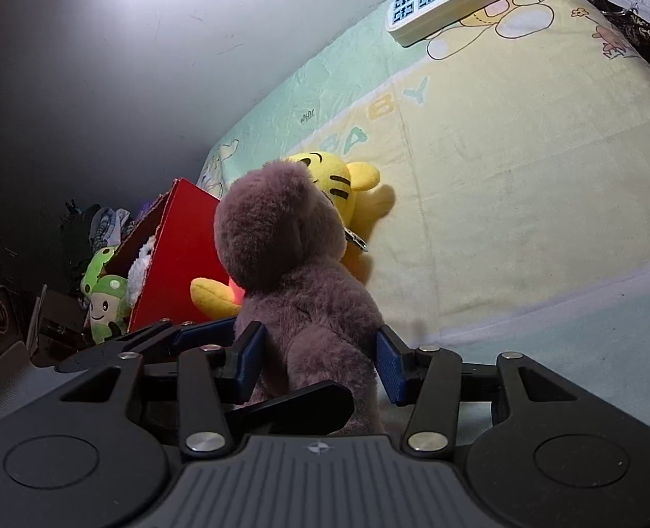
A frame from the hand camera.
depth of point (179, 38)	60.4 centimetres
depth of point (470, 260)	24.1 centimetres
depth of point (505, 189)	24.0 centimetres
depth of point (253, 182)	14.5 centimetres
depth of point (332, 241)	15.7 centimetres
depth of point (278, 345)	13.2 centimetres
